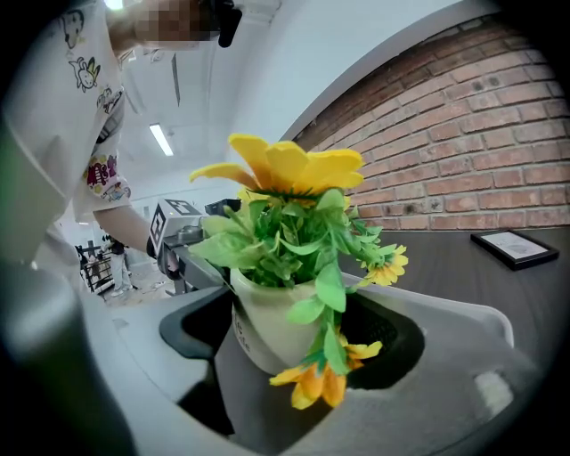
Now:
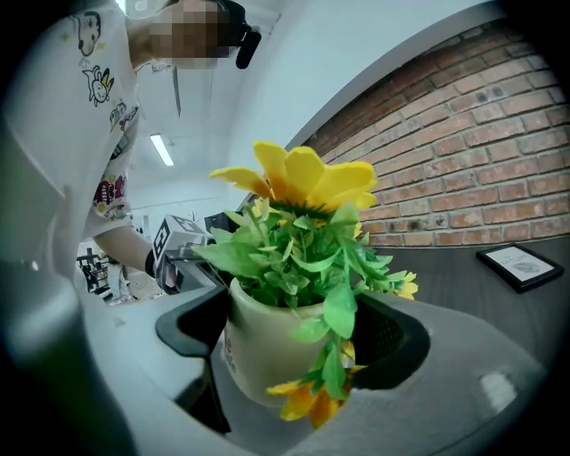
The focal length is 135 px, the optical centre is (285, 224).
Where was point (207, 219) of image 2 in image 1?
[207, 207]
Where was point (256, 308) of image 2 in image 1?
moved
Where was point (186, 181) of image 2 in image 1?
[186, 171]
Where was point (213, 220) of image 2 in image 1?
[213, 208]
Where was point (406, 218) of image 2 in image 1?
[402, 202]
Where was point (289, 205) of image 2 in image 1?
moved
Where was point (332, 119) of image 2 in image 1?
[331, 106]
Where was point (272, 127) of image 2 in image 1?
[272, 114]
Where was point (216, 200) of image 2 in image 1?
[217, 189]
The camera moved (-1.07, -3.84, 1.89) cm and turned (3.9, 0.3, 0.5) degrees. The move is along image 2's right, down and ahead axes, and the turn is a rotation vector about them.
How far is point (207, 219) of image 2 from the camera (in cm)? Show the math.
Same point in image 1: (207, 207)
Lens distortion: too large to triangulate
Depth: about 163.2 cm
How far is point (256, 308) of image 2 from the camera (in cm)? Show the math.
Same point in image 1: it moved, so can't triangulate
Depth: about 8.4 cm
